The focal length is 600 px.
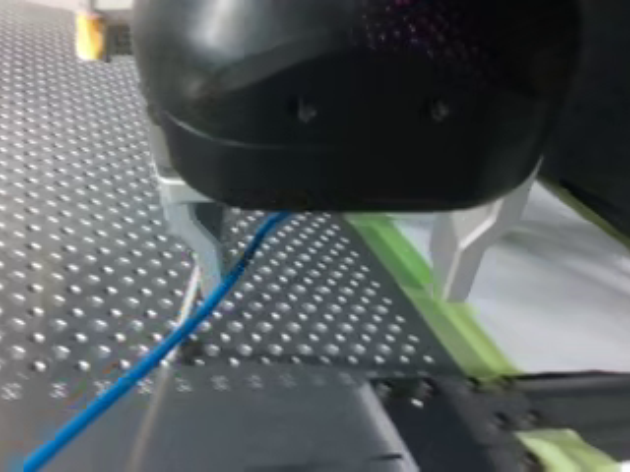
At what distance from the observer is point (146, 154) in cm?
51.0

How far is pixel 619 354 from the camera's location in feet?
1.69

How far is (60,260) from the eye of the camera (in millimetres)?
352

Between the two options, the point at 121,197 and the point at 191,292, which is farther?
the point at 121,197

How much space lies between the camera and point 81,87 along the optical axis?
1.916 feet

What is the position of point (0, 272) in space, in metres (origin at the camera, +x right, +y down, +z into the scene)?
(-0.174, 0.020, 0.325)

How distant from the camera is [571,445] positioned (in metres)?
0.37

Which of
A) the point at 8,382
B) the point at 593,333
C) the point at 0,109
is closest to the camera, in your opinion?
the point at 8,382

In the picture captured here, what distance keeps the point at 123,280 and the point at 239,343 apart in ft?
0.27

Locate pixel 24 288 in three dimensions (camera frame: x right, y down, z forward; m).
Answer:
(-0.158, 0.028, 0.321)

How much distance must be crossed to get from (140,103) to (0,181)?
23.0 cm

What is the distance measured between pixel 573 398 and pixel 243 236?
267 millimetres

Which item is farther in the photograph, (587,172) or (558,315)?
(587,172)

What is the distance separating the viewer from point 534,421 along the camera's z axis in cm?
38.1

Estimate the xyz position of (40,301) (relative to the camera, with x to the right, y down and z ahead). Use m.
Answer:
(-0.148, 0.035, 0.316)

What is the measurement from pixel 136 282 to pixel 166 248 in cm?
4.6

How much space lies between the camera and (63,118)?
511 millimetres

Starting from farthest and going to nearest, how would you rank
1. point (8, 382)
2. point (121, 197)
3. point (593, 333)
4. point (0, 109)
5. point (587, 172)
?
point (587, 172), point (593, 333), point (0, 109), point (121, 197), point (8, 382)

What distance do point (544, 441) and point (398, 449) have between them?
0.10m

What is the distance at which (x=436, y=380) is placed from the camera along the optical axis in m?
0.38

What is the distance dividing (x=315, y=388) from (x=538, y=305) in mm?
282

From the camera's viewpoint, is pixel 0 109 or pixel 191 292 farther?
pixel 0 109

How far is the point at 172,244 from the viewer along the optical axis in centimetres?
40.7
